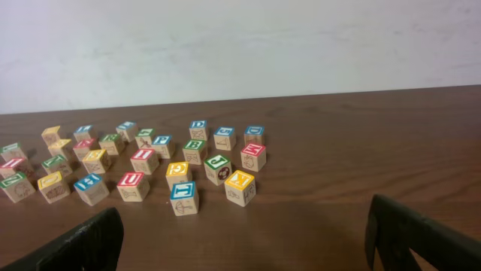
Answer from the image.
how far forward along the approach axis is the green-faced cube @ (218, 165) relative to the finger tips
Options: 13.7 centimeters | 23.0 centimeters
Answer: 23.0 centimeters
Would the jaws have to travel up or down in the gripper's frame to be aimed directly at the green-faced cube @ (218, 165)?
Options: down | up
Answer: down
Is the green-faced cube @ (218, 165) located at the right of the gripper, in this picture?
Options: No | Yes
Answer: No
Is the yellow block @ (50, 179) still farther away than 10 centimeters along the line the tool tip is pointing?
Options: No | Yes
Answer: Yes
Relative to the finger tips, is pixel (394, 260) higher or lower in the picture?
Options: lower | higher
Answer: lower
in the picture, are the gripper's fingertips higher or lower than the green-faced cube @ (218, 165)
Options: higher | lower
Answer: lower
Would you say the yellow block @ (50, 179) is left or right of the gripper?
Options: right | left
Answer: left
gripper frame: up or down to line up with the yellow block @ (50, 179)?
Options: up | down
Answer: down
